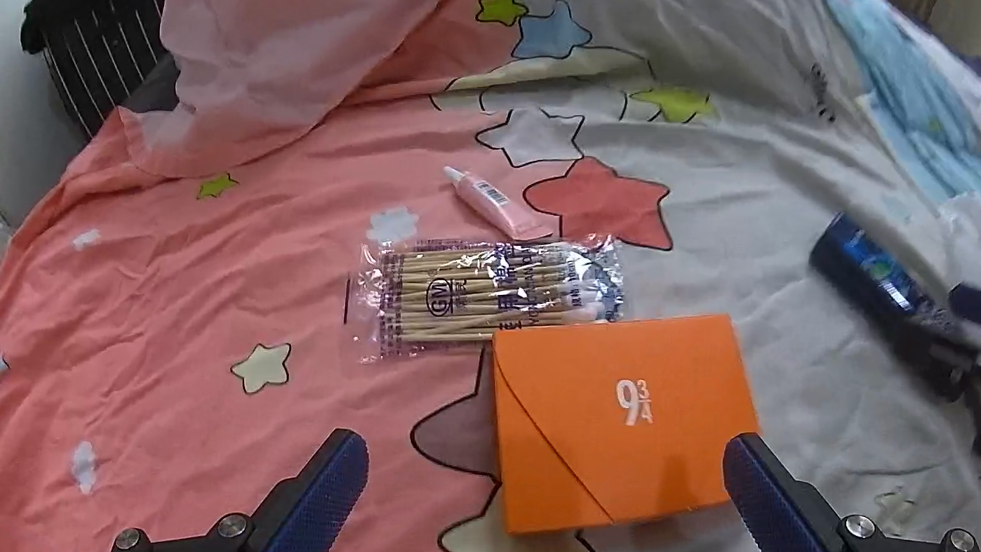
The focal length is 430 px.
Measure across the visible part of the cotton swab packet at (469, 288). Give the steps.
True size ≈ 13.3 cm
Edges: (348, 304), (621, 269)
Size in pixels = sqrt((621 - 348)^2 + (304 - 269)^2) = 275 px
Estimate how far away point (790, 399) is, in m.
0.178
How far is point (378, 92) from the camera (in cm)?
27.5
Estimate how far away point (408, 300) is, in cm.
19.1
